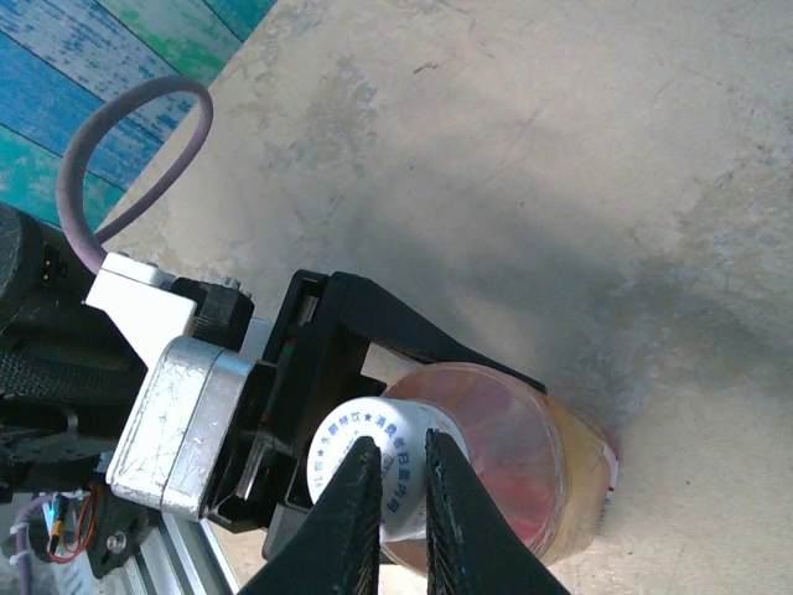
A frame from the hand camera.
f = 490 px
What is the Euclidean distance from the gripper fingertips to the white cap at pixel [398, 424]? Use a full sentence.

The separation between the fingertips and the white cap at pixel [398, 424] measures 7 millimeters.

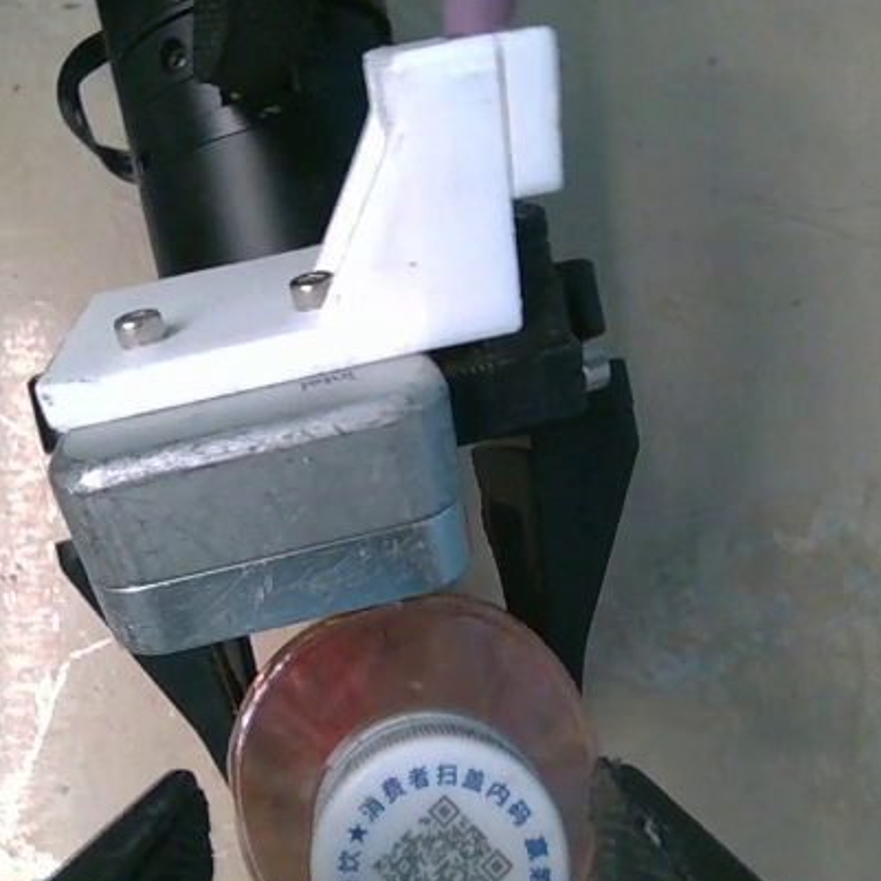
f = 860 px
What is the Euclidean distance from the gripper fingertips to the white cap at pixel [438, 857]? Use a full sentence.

The separation between the fingertips and the white cap at pixel [438, 857] measures 7 millimeters.

